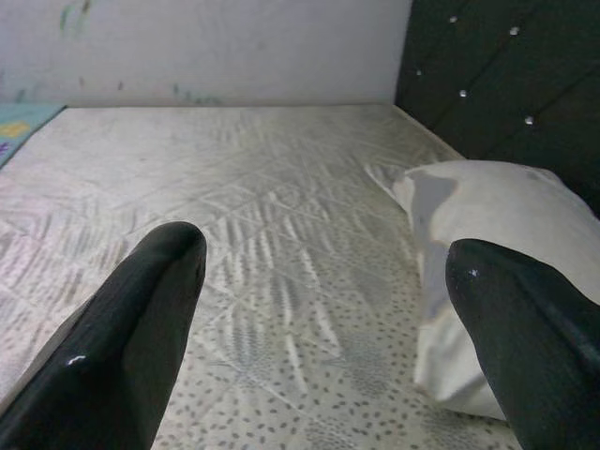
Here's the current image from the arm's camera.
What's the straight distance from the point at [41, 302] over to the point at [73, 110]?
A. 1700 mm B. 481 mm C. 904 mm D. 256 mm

C

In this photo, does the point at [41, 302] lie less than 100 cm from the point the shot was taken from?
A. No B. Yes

B

